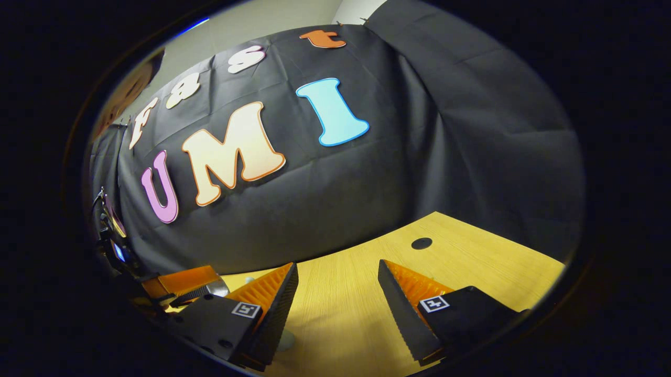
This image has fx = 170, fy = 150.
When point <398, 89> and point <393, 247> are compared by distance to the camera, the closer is point <393, 247>.
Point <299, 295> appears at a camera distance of 31 cm.
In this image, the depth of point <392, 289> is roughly 10 cm.
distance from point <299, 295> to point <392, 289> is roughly 31 cm
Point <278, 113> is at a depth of 49 cm.
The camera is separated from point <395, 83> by 46 cm.
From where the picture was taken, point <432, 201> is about 50 cm away.
